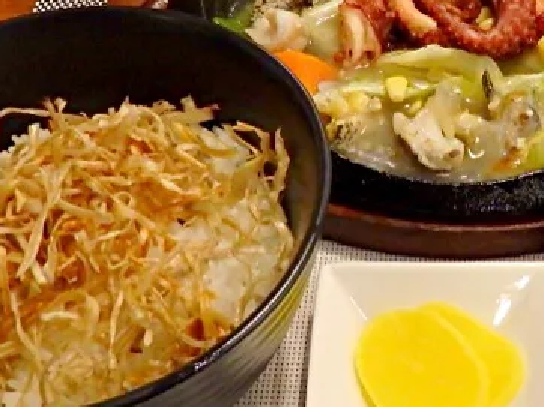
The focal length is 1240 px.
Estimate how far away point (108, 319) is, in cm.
36.8
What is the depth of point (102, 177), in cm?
38.9
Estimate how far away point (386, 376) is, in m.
0.40
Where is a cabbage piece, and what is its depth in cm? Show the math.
Location: (444, 62)
Opposite edges: (380, 56), (499, 68)
Apparent size = √((499 − 380)² + (68 − 56)²) = 120 px
Physical size ≈ 4.7 cm
Depth = focal length × physical size ÷ apparent size = 1240 × 4.7 ÷ 120 = 48.6 cm
